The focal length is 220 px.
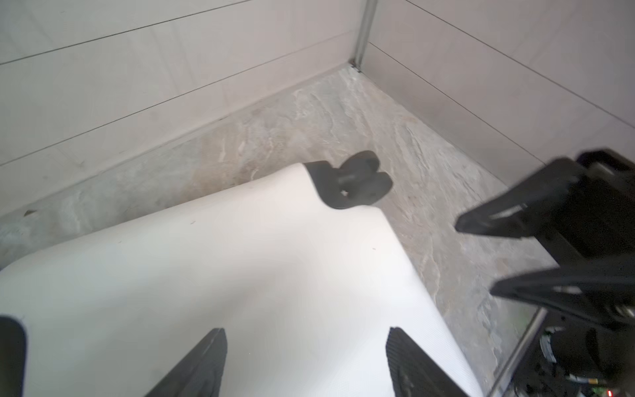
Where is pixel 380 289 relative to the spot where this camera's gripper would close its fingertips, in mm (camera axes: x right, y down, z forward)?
(55, 13, 81)

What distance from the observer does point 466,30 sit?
19.10 inches

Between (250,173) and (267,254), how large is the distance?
317mm

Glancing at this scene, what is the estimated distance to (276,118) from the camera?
55.7cm

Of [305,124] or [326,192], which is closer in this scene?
[326,192]

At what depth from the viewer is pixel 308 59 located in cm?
61.9

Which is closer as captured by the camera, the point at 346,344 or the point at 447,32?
the point at 346,344

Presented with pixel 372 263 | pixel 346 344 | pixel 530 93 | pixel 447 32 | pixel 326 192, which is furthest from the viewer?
pixel 447 32

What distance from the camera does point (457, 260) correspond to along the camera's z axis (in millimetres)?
426

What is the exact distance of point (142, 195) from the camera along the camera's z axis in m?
0.428

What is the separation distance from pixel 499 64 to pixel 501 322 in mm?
480

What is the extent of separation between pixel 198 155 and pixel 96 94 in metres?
0.185

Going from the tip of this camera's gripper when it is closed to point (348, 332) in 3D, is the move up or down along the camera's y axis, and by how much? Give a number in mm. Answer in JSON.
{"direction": "down", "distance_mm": 36}

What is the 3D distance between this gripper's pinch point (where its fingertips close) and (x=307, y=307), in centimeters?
7.8

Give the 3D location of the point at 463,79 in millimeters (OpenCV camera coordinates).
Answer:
(366, -281, 529)

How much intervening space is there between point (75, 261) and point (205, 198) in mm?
102

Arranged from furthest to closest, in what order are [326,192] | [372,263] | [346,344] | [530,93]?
[530,93]
[326,192]
[372,263]
[346,344]

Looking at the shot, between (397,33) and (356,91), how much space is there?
17.1cm

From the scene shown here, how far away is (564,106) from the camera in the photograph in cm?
42.3

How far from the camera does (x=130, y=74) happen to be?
409mm

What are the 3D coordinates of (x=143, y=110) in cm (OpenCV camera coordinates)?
(-34.8, -18.5, 46.1)

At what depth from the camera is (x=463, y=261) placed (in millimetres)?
426

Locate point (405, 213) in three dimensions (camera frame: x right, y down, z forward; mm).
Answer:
(199, 18, 464)

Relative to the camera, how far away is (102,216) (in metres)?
0.402

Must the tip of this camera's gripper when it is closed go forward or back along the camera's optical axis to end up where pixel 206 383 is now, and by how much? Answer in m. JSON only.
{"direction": "back", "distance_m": 0.021}

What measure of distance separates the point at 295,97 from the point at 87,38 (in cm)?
39.8

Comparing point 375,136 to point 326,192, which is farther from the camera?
point 375,136
